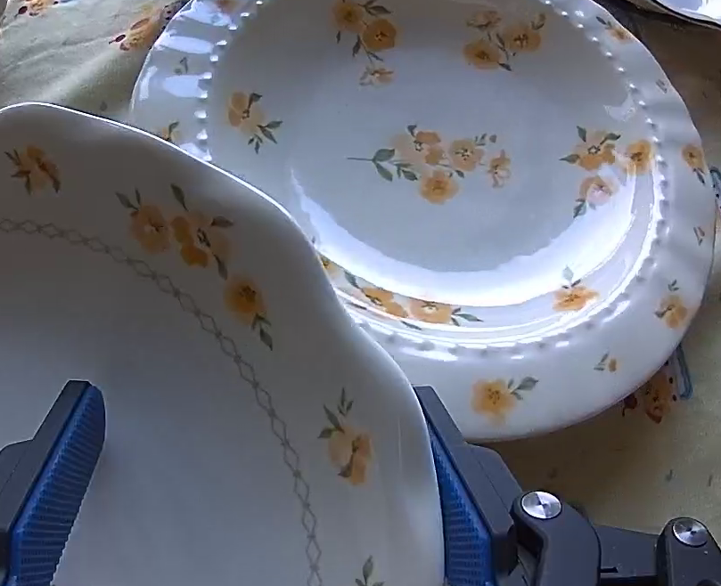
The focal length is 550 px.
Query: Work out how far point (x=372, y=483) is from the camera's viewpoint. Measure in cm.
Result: 9.6 centimetres
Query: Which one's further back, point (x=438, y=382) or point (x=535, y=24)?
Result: point (x=535, y=24)
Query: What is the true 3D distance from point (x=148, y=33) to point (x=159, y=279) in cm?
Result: 14.9 centimetres
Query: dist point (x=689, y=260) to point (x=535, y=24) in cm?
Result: 11.5 centimetres
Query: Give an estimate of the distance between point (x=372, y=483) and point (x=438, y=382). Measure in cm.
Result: 4.5 centimetres
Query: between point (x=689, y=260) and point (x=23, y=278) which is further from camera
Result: point (x=689, y=260)
